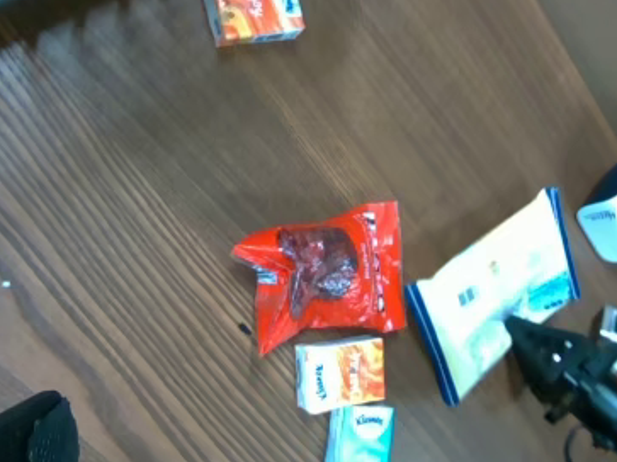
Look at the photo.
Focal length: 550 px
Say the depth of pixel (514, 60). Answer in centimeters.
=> About 61.1 centimeters from the camera.
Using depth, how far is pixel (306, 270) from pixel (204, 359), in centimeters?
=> Looks like 10.2 centimeters.
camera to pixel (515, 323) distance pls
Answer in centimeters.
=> Approximately 54.2 centimeters.
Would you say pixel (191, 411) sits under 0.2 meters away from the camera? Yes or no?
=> No.
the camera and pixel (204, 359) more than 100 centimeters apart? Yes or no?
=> No.
